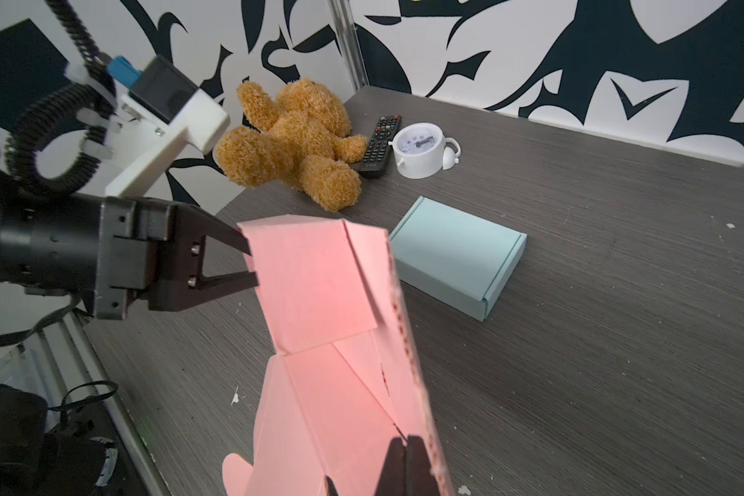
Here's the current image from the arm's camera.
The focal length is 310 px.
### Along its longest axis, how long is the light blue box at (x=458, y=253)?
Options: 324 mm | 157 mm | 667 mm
157 mm

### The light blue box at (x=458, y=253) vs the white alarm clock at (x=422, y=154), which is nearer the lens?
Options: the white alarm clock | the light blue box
the light blue box

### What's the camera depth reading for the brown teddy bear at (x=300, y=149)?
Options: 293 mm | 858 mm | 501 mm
501 mm

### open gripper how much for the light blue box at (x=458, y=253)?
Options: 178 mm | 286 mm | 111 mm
111 mm

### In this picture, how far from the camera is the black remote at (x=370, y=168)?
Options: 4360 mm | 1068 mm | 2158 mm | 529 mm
529 mm

